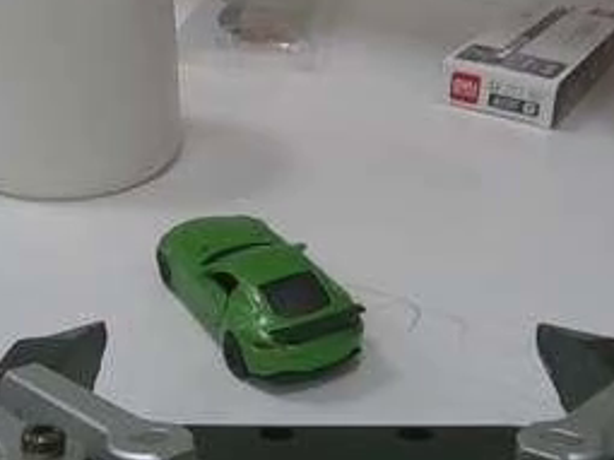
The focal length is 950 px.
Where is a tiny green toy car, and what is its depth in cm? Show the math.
Pixel: (280, 319)
Opposite edges: (215, 336), (301, 253)
Apparent size = √((301 − 215)² + (336 − 253)²) = 120 px
Physical size ≈ 3.5 cm
Distance = focal length × physical size / apparent size = 950 × 3.5 / 120 = 27.7 cm
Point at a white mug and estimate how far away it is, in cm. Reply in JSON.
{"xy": [61, 18], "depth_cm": 33.3}
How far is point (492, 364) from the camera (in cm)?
27.5
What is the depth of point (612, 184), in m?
0.388
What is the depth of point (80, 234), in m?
0.335
